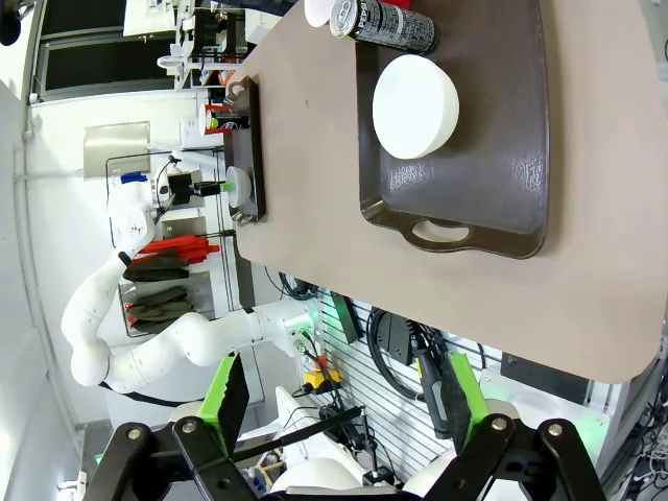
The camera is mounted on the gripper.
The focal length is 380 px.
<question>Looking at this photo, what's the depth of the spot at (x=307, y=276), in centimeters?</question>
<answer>About 79.5 cm from the camera.</answer>
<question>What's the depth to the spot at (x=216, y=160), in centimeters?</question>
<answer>The depth is 430.1 cm.</answer>
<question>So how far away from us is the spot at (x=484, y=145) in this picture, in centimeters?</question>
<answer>Around 35.8 cm.</answer>
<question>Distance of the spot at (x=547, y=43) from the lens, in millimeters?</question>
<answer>Roughly 269 mm.</answer>
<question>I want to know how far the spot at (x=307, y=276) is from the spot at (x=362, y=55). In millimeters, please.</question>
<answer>They're about 464 mm apart.</answer>
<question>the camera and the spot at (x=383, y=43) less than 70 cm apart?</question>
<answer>yes</answer>
